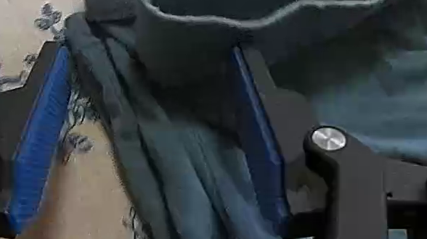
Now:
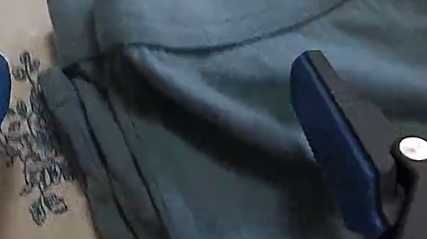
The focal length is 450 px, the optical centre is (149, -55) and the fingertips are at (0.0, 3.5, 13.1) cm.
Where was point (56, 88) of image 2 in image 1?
[77, 36]
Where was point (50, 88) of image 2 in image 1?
[72, 36]
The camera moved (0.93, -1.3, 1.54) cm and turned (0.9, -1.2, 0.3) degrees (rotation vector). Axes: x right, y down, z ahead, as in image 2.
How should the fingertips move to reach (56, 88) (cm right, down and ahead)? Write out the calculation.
In image 1: (77, 36)
Lens distortion: too large to triangulate
Depth by eye ≈ 14.0 cm
Right of the camera ≈ -3.0 cm
Down from the camera ≈ 4.7 cm
Offset = (right, down, depth) - fingertips = (-3.0, 4.7, 14.0) - (0.0, 3.5, 13.1) = (-3.0, 1.2, 0.9) cm
Would the fingertips close on that exact spot? maybe
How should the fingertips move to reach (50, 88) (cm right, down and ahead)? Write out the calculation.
In image 1: (72, 36)
Lens distortion: too large to triangulate
Depth by eye ≈ 14.1 cm
Right of the camera ≈ -3.3 cm
Down from the camera ≈ 4.8 cm
Offset = (right, down, depth) - fingertips = (-3.3, 4.8, 14.1) - (0.0, 3.5, 13.1) = (-3.3, 1.3, 1.0) cm
Would the fingertips close on that exact spot? maybe
